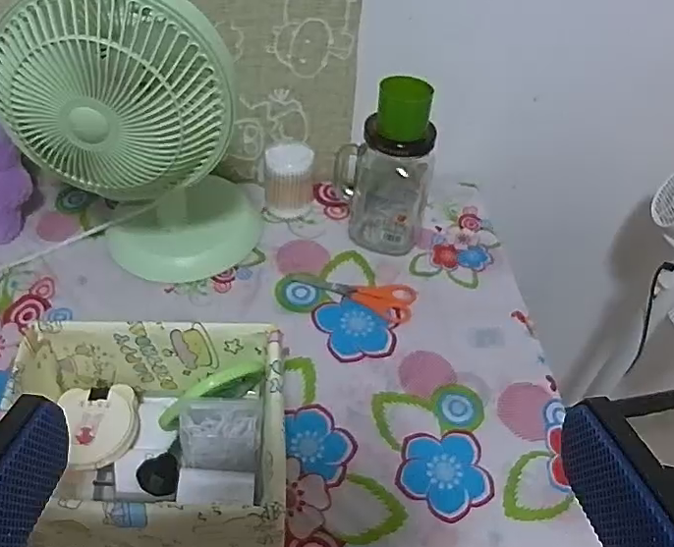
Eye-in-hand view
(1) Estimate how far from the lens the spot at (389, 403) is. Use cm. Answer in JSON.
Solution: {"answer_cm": 51.8}
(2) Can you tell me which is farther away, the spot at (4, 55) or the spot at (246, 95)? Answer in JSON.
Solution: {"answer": "spot at (246, 95)"}
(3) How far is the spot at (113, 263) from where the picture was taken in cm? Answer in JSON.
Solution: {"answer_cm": 61.6}
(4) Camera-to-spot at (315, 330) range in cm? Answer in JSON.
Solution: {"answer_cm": 57.3}
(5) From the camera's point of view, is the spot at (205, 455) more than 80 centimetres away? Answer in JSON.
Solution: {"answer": false}
